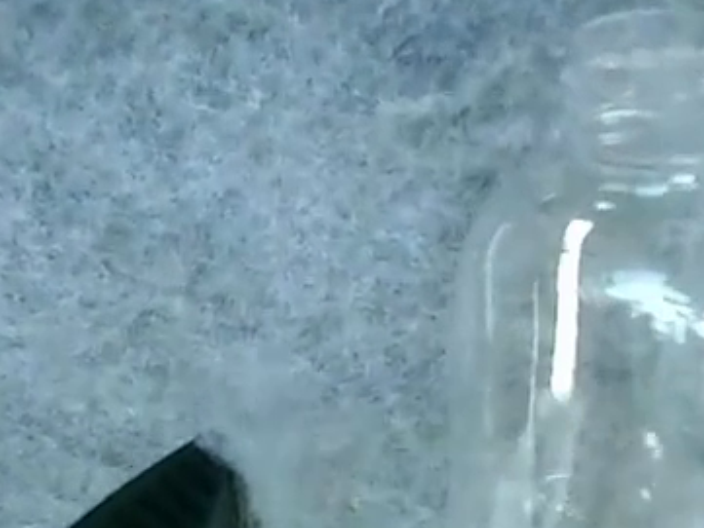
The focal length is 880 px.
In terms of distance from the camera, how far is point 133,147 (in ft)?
0.420

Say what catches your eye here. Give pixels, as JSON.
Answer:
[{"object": "clear plastic bottle", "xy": [638, 353]}]

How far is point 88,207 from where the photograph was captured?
0.134 m

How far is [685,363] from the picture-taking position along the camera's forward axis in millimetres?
133

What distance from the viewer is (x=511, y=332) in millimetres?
139

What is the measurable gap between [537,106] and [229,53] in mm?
42

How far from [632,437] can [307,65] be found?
7.4 centimetres

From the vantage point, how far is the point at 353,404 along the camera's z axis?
148mm

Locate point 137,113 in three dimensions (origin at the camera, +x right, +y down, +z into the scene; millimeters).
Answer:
(-31, -22, 125)

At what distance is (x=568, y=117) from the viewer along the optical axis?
4.77 inches

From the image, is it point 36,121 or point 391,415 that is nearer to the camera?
point 36,121

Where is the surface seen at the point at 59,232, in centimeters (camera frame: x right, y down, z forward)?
(-4.6, -0.5, 13.7)

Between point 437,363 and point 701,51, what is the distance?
0.192 ft

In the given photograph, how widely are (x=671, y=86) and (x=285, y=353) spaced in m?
0.069

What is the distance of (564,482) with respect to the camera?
0.142 metres

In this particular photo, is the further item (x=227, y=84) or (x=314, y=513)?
(x=314, y=513)

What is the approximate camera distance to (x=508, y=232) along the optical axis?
0.130 meters
